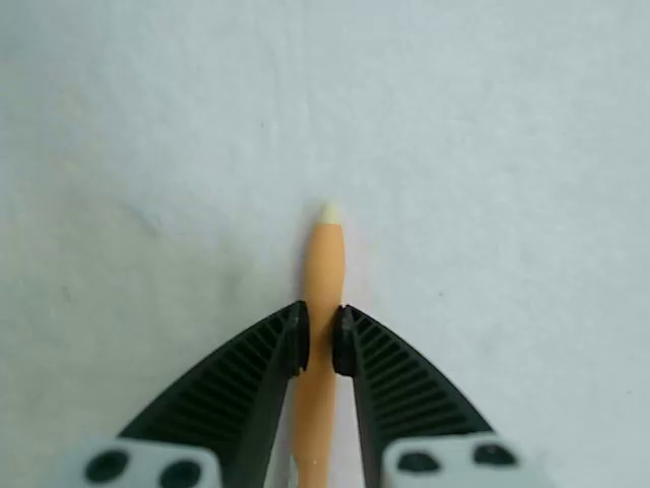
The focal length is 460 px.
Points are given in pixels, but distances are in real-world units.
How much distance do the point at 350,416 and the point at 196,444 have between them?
69mm

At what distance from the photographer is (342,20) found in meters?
0.138

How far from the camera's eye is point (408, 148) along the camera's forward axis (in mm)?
140

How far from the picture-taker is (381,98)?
139 mm

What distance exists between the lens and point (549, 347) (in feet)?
0.474

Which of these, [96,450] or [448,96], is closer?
[96,450]

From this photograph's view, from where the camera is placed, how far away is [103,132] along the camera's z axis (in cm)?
13.6

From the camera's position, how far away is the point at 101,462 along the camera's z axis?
0.247 feet

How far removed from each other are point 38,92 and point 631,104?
0.180m

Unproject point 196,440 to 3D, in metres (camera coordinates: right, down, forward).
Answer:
(-0.025, 0.035, 0.083)

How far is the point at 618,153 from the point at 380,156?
75 millimetres

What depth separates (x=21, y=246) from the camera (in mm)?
136

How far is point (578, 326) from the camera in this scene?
0.474ft

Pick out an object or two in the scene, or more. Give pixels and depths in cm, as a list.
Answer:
- orange pen [325,259]: 13.7 cm

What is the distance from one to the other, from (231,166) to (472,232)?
0.077 m

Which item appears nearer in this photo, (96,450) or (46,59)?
(96,450)

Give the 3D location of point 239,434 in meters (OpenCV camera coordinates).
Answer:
(-0.018, 0.035, 0.084)

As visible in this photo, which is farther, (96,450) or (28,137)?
(28,137)
